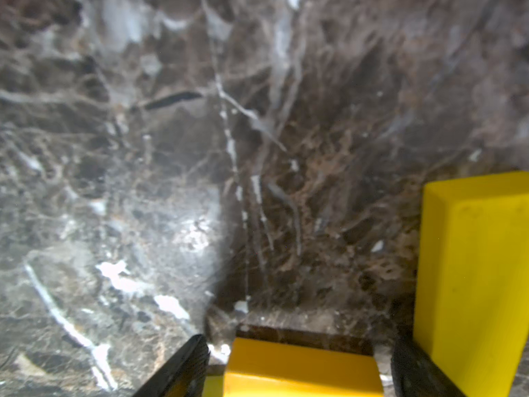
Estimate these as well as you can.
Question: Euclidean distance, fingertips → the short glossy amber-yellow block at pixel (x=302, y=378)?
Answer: 0.013m

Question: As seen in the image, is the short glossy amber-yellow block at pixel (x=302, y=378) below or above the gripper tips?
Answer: below

